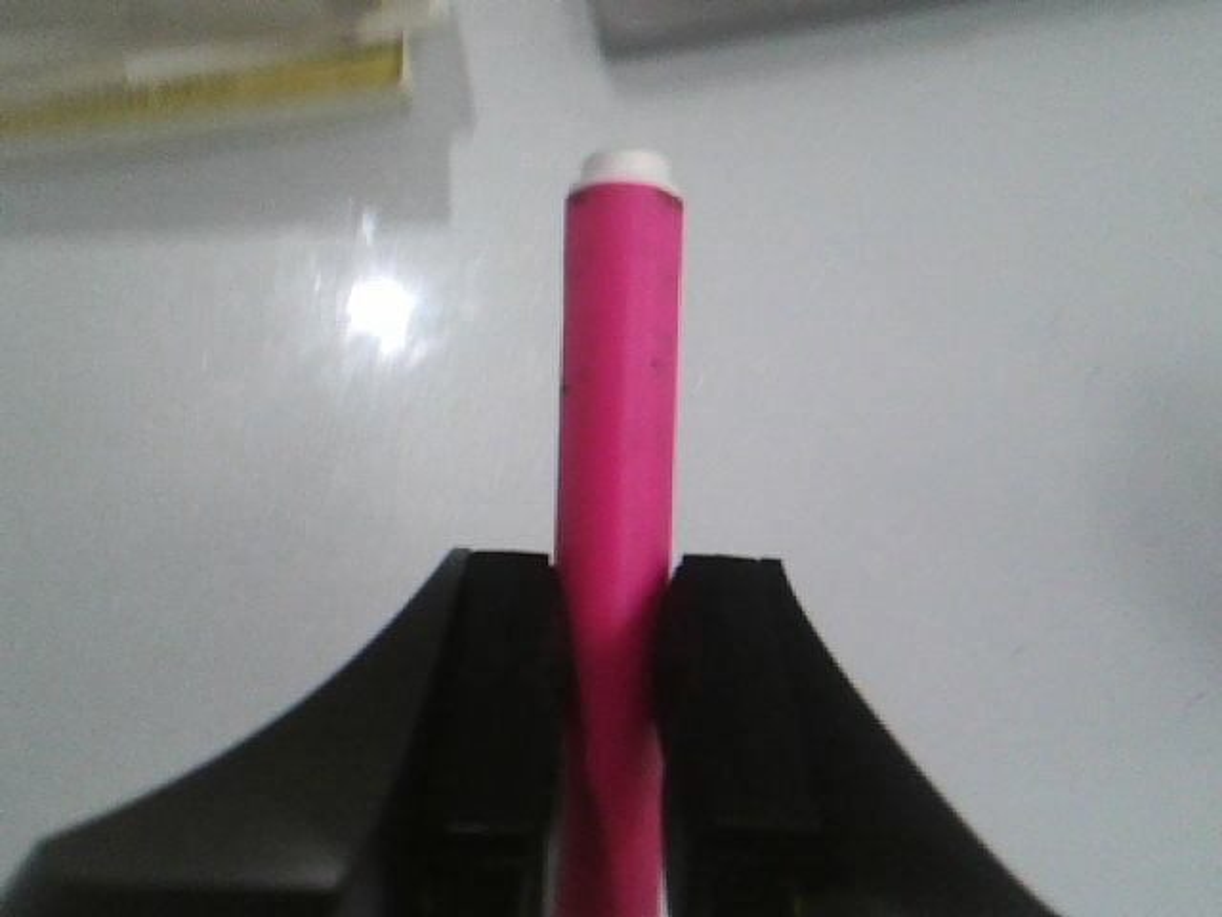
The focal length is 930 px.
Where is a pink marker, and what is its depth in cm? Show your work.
Location: (625, 209)
Endpoints: (558, 532), (671, 536)
Span in pixels = √((671 − 558)² + (536 − 532)²) = 113 px
True span ≈ 1.4 cm
Depth = focal length × true span / span in pixels = 930 × 1.4 / 113 = 11.5 cm
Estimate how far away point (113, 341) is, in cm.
27.6
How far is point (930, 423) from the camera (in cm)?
28.2
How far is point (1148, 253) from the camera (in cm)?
30.2
